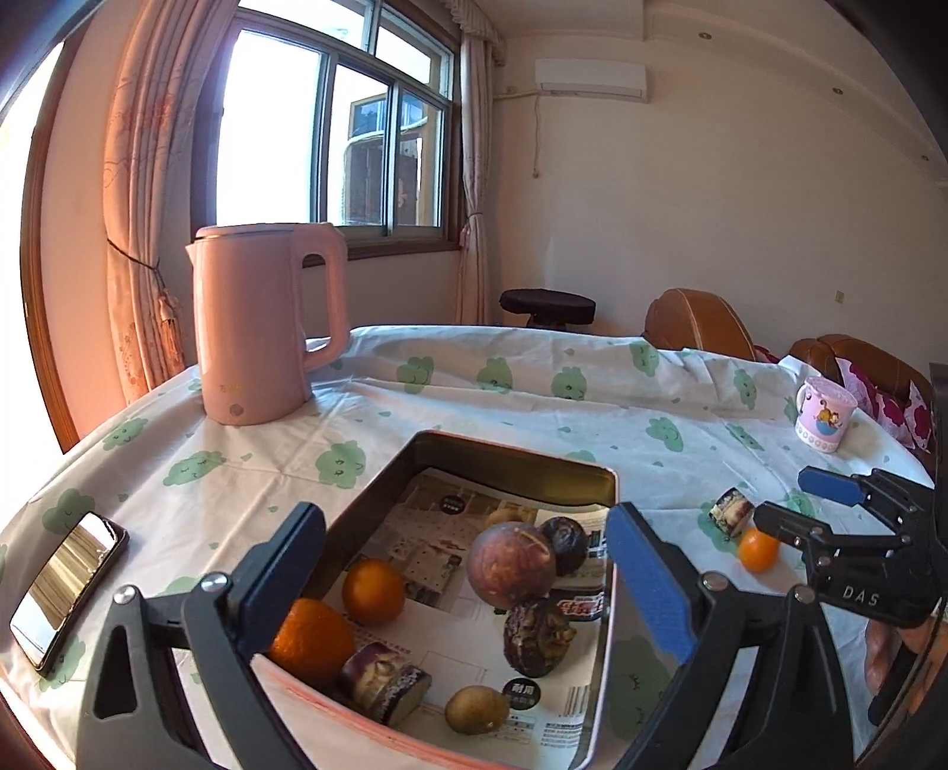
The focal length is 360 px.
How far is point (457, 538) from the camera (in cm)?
23.1
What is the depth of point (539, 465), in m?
0.251
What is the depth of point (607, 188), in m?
2.011
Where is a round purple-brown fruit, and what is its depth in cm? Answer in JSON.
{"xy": [513, 569], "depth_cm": 16.2}
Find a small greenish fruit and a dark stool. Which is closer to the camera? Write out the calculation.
Small greenish fruit: at (477, 708), depth ≈ 10.4 cm
Dark stool: at (548, 305), depth ≈ 199.5 cm
Depths: 10.4 < 199.5
Closer: small greenish fruit
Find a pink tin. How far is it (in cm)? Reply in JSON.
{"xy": [522, 462], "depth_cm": 25.5}
